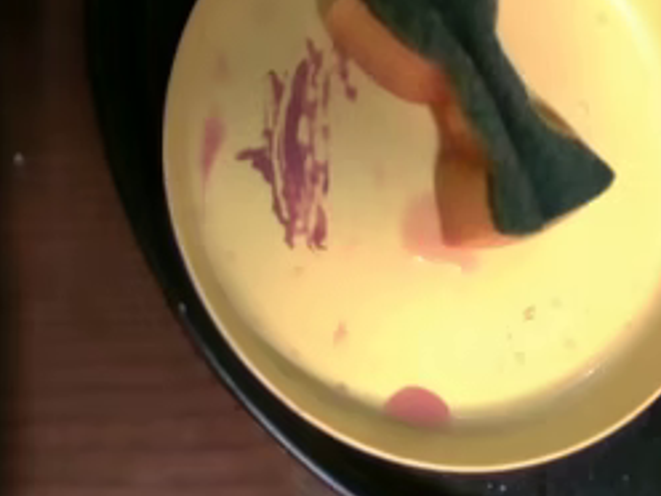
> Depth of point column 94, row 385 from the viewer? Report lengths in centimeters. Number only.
24.6
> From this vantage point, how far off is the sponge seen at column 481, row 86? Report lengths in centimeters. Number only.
23.9
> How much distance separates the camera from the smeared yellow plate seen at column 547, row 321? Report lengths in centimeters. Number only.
27.3
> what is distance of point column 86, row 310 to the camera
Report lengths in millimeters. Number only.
246
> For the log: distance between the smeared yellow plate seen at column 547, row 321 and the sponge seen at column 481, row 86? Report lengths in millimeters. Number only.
80
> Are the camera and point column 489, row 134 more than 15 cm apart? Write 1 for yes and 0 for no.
1
